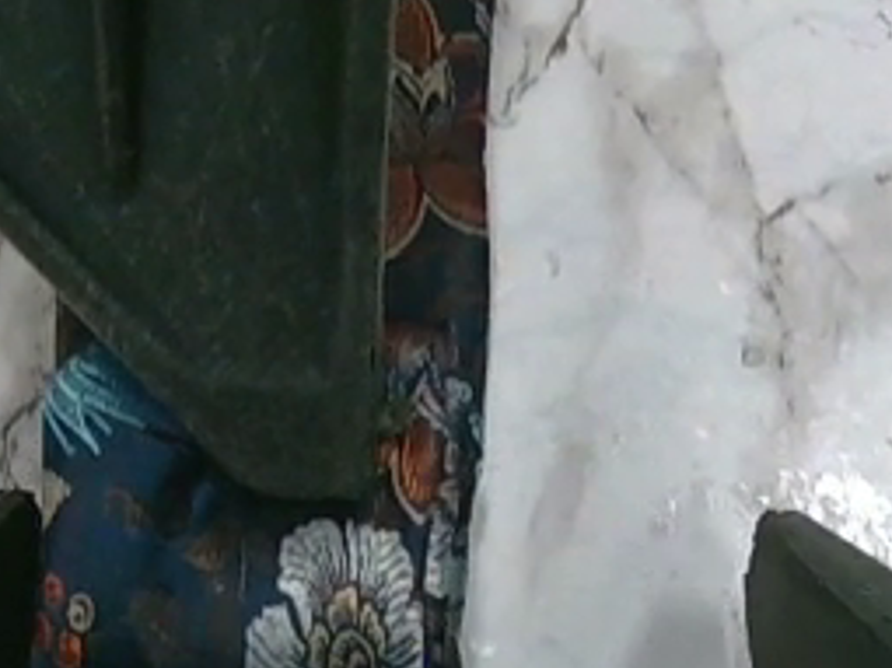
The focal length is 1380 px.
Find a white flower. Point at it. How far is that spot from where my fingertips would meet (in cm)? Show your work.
Where the fingertips would meet: at (380, 550), depth: about 14.9 cm
White flower: at (334, 655), depth: about 12.5 cm
Forward = object depth - fingertip depth = 12.5 - 14.9 = -2.4 cm
Right of the fingertips: about -0.3 cm
Down from the fingertips: about 0.7 cm
Total distance = sqrt(forward^2 + right^2 + down^2) = sqrt((-2.4)^2 + (-0.3)^2 + 0.7^2) = 2.5 cm
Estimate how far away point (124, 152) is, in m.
0.12
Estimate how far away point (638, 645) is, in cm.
16.3
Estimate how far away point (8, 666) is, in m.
0.14
